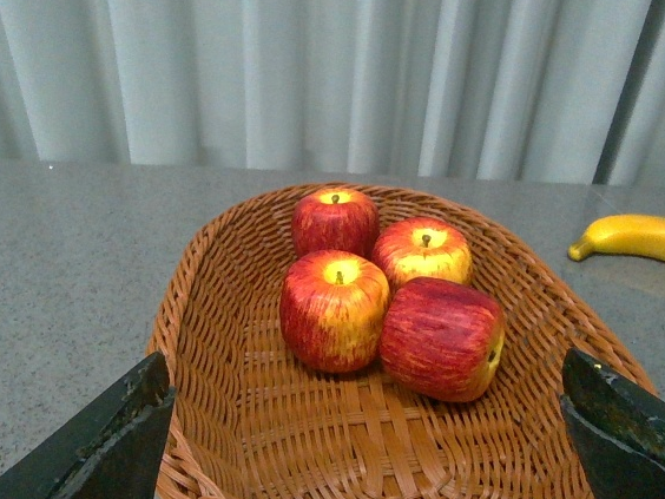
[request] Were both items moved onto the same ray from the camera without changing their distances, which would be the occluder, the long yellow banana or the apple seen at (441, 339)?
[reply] the apple
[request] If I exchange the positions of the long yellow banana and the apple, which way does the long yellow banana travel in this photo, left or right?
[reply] left
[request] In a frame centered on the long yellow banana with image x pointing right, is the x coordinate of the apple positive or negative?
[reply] negative
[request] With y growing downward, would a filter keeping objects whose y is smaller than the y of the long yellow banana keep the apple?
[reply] no
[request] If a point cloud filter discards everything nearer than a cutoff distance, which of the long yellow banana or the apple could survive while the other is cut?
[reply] the long yellow banana
